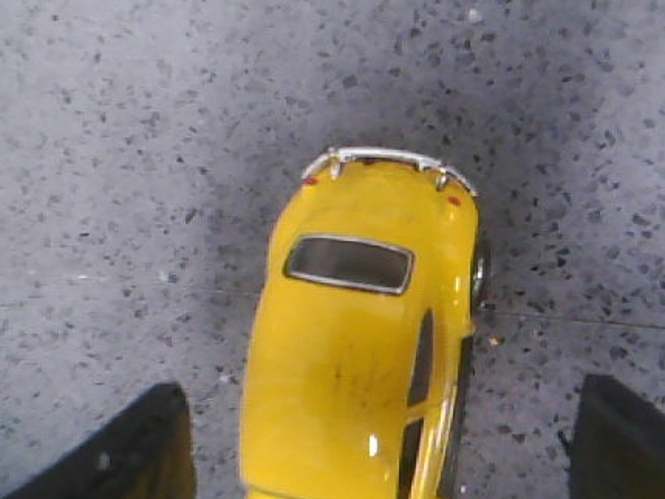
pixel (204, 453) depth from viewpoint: 19.7 centimeters
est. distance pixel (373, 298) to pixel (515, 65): 6.2 centimeters
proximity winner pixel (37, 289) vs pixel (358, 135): Pixel (358, 135)
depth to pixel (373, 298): 14.2 centimeters
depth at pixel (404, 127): 17.2 centimeters
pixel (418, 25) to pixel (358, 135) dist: 2.8 centimeters
